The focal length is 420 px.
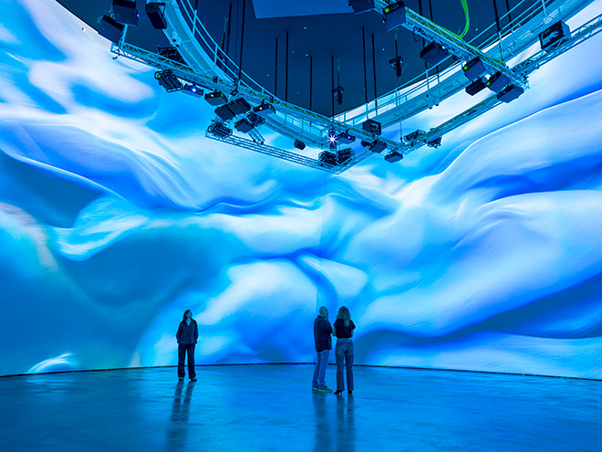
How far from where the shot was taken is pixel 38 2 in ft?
31.9

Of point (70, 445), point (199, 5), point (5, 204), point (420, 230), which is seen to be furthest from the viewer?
point (420, 230)

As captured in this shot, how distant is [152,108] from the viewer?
37.6ft

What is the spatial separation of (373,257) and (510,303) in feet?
13.3

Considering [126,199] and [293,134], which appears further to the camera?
[293,134]

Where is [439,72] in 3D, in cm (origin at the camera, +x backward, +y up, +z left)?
(-1190, 437, -394)

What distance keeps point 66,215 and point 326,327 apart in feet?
21.5

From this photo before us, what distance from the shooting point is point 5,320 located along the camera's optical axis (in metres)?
7.71

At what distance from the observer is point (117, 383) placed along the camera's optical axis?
20.7ft

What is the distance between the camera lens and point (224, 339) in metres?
10.8

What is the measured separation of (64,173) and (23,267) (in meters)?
2.22

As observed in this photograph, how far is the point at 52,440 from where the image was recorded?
109 inches

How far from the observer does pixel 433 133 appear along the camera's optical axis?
37.5 feet

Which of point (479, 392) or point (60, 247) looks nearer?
point (479, 392)

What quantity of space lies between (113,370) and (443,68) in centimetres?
1161

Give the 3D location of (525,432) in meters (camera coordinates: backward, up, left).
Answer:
(-3.30, -1.63, -1.78)

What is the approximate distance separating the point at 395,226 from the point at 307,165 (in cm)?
340

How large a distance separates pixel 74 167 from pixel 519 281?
10.1 meters

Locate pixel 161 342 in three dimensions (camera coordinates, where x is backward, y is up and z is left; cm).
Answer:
(-981, -274, 327)

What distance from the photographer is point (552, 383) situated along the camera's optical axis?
7117mm

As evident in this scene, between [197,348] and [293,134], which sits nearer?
[197,348]

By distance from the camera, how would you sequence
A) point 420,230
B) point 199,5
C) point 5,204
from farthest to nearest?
point 420,230 > point 199,5 > point 5,204

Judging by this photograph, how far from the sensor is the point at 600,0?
364 inches
